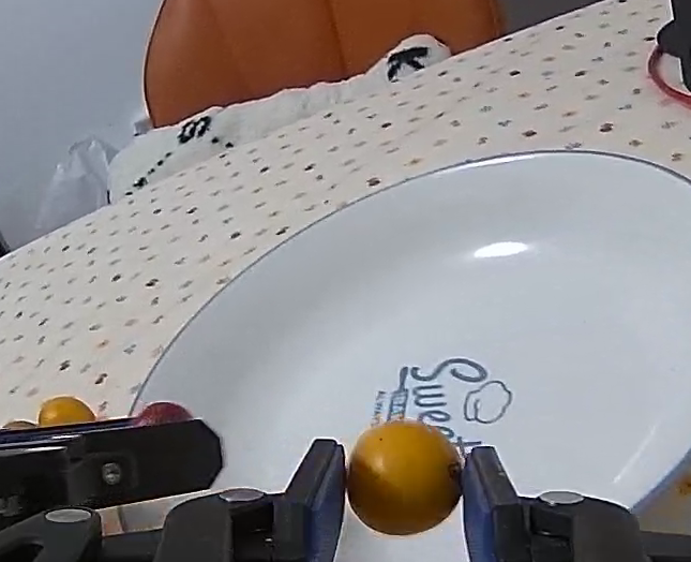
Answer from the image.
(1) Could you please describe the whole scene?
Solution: A gripper holds a small, round, orange-yellow fruit above a large white plate with a thin blue rim and a printed design in its centre. The plate rests on a patterned tablecloth, with more small fruit partly visible at the left. Behind the table are a brown-orange chair back and a white fabric item with black markings.
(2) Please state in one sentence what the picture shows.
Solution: The picture shows a gripper holding a small orange-yellow fruit over a white plate on a table.
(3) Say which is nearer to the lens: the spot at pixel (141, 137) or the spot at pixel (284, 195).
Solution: spot at pixel (284, 195)
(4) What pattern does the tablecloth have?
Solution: Small multicoloured spots on cream
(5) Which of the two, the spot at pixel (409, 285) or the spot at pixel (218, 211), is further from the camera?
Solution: spot at pixel (218, 211)
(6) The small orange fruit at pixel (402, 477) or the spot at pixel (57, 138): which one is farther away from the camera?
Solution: spot at pixel (57, 138)
